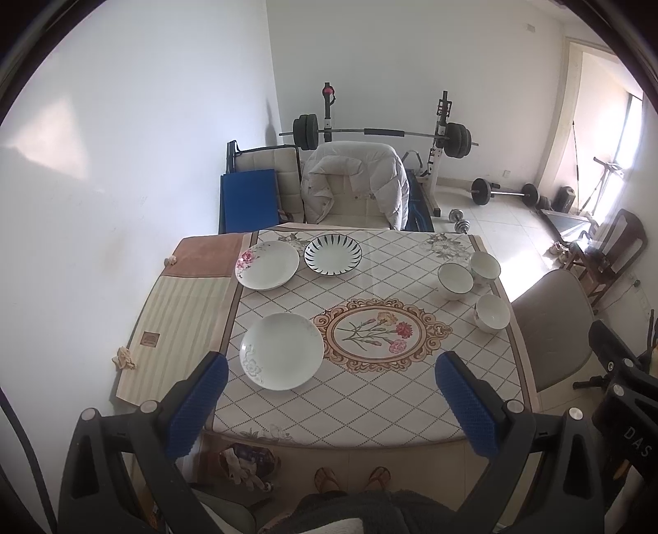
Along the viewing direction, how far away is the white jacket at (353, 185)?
51.2 in.
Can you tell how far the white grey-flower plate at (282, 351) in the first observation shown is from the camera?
23.6 in.
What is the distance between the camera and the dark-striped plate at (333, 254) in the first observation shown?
32.3 in.
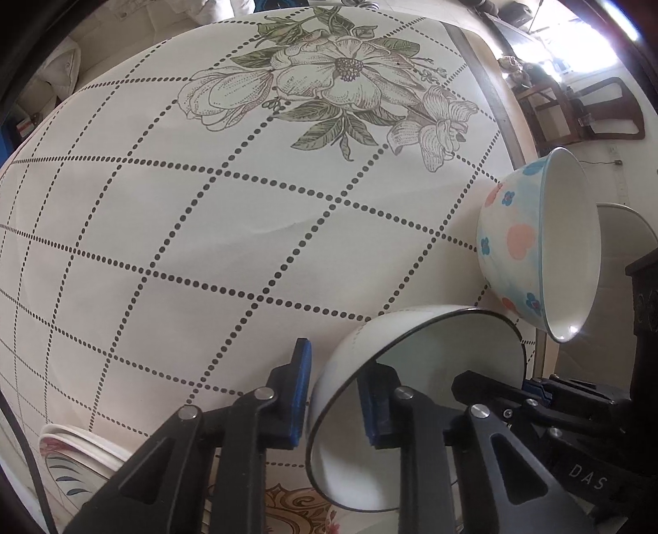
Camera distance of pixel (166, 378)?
4.5 in.
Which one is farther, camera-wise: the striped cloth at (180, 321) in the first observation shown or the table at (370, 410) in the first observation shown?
The striped cloth.
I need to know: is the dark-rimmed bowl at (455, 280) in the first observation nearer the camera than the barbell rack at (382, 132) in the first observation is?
Yes.
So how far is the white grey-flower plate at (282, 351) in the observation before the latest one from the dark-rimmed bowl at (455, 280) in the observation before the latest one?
21.0 in.
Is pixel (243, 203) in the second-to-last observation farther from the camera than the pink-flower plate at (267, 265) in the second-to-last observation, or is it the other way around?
Pixel (243, 203) in the second-to-last observation.
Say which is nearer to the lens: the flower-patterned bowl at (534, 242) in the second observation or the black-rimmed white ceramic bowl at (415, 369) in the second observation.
The flower-patterned bowl.
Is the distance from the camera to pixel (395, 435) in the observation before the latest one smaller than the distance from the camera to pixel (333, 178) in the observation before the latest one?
Yes.
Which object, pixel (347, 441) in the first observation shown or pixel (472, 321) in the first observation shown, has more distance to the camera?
Pixel (472, 321) in the first observation shown.
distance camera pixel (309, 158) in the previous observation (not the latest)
49.7 in.
